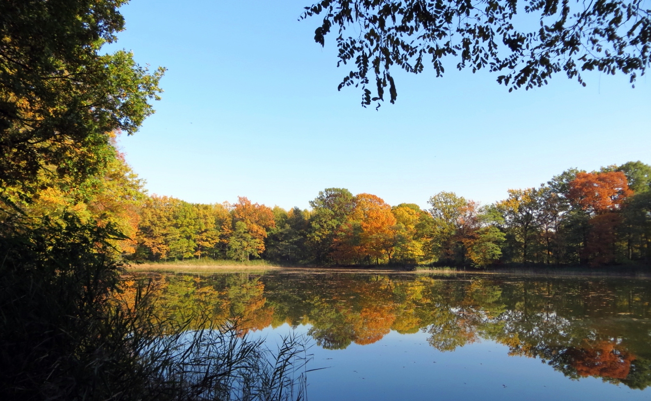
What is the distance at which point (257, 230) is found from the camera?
46.7m

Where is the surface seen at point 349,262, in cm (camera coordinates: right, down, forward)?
(289, 730, 4425)

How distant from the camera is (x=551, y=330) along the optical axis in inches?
312

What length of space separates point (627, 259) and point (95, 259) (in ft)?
111

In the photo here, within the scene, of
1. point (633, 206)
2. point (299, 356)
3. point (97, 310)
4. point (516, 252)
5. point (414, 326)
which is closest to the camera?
point (97, 310)

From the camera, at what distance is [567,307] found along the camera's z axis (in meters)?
10.9

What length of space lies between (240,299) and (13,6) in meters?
8.99

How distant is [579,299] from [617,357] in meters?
7.82

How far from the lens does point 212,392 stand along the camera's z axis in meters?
3.78

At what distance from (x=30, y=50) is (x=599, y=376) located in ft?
29.7

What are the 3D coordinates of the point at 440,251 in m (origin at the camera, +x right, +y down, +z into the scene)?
(10.89, 4.81, 35.53)

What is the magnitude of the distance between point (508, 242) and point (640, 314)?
25.7 metres

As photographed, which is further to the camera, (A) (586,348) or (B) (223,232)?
(B) (223,232)

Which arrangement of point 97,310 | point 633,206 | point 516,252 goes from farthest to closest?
point 516,252 > point 633,206 > point 97,310

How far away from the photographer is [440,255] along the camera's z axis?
35.9 m

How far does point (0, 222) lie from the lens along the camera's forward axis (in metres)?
4.30

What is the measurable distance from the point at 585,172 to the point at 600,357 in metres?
31.8

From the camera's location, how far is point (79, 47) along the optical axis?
571cm

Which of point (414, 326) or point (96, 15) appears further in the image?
point (414, 326)

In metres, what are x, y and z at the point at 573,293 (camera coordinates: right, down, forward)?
(9.56, 3.60, 14.42)

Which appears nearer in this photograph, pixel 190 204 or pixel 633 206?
pixel 633 206

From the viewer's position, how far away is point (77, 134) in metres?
5.94

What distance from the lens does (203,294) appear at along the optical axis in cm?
1244
